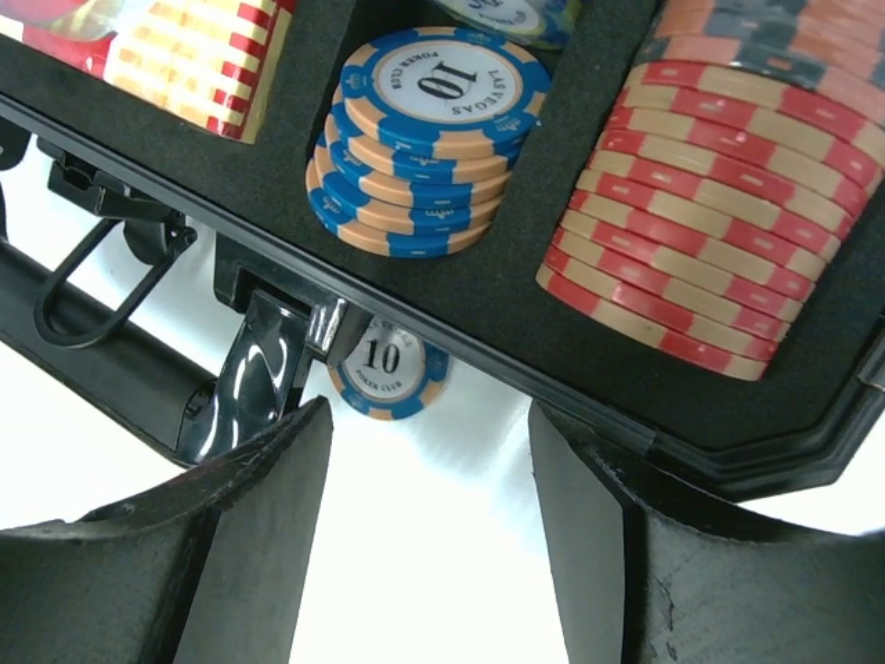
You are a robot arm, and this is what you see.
the blue chip located at (472, 75) z distance from camera ... 10.5 cm
